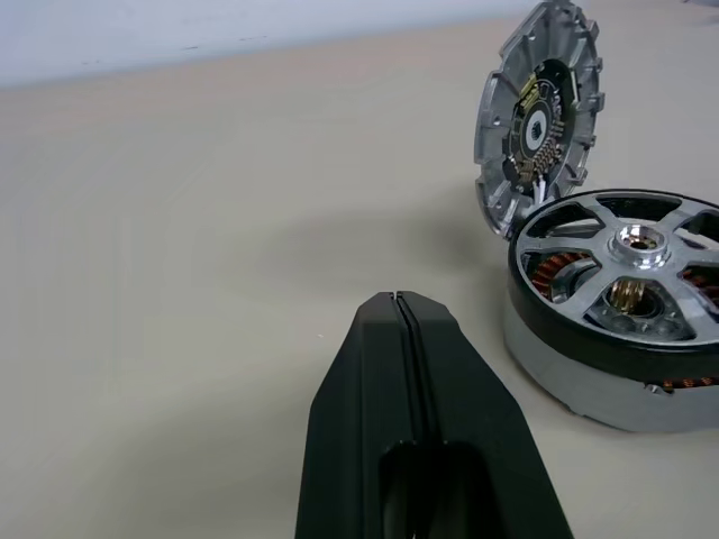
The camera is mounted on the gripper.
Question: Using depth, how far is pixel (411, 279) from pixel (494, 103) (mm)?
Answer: around 93 millimeters

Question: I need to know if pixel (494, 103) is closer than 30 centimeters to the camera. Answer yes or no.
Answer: yes

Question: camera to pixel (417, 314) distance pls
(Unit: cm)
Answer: around 8.0 centimeters

